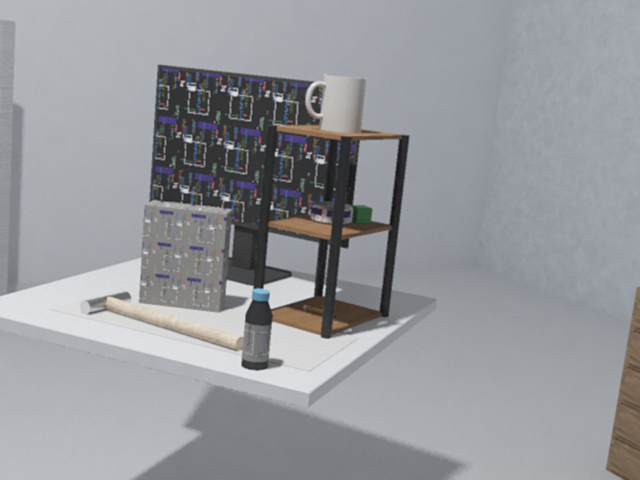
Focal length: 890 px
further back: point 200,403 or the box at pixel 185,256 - Point 200,403
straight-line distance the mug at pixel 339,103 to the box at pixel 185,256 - 43 cm
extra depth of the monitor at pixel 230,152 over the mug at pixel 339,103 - 42 cm
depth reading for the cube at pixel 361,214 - 182 cm
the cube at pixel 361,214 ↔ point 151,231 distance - 42 cm
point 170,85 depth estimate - 218 cm
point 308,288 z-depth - 206 cm
